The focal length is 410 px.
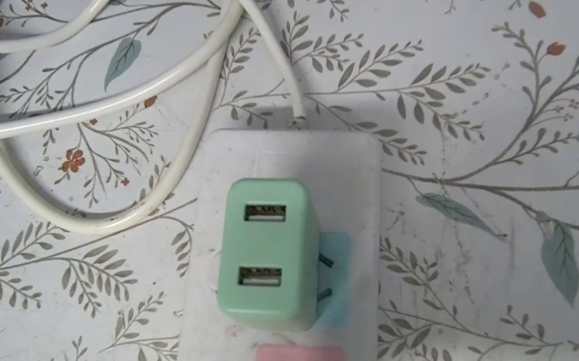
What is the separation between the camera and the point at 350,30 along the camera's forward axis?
0.231 m

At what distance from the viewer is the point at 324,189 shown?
0.558 ft

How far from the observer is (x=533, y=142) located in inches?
7.68

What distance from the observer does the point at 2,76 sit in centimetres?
25.4

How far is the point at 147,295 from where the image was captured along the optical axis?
19.7 centimetres

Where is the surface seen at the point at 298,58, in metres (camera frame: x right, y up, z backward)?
(0.005, 0.060, -0.230)

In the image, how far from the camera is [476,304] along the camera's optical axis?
174mm

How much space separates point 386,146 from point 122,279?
144mm

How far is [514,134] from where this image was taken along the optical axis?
0.198 m

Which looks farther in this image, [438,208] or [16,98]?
[16,98]

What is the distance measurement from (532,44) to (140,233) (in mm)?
218

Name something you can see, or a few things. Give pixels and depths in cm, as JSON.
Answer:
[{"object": "green plug", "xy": [268, 255], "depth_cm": 11.8}]

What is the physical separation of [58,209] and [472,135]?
0.210 meters

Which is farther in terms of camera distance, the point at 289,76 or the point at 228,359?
the point at 289,76

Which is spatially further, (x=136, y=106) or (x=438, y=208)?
(x=136, y=106)

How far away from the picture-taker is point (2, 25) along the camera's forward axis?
0.873 ft

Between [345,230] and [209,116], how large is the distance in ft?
0.337

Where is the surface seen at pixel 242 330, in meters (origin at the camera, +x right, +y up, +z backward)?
(-0.018, -0.055, -0.156)
